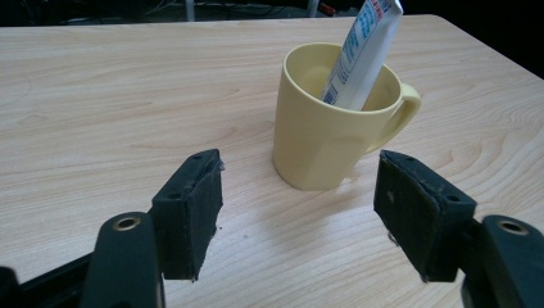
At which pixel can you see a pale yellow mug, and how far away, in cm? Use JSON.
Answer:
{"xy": [327, 122], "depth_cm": 17.8}

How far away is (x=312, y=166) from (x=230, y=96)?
14.9 centimetres

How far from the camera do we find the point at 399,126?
23.8cm

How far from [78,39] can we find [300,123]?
1.088ft

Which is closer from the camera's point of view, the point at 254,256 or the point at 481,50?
the point at 254,256

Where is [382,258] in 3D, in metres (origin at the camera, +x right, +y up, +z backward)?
(0.088, -0.083, -0.220)

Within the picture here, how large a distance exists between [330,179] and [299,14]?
85.07 inches

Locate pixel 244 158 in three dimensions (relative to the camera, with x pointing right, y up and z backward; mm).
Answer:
(-26, -4, -264)

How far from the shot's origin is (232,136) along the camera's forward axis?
281mm

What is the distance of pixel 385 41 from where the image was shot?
15.3 cm

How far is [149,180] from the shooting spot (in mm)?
233

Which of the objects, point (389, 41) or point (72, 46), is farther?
point (72, 46)

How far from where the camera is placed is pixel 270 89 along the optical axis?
13.45 inches

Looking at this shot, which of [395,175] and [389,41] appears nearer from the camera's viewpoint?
[395,175]

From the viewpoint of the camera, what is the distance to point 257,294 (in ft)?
0.62

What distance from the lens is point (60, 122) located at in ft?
0.84

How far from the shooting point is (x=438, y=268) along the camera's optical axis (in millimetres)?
72

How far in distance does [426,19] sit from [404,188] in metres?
0.65
